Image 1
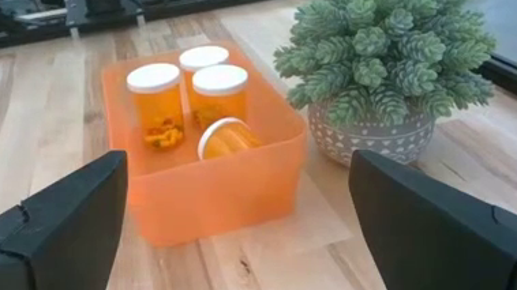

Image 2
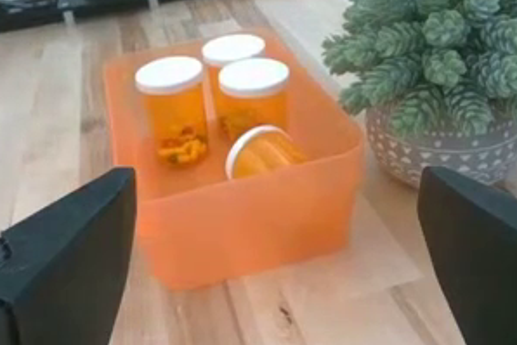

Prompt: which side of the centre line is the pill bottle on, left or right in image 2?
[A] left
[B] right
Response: A

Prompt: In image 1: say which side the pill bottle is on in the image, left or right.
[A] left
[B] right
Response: A

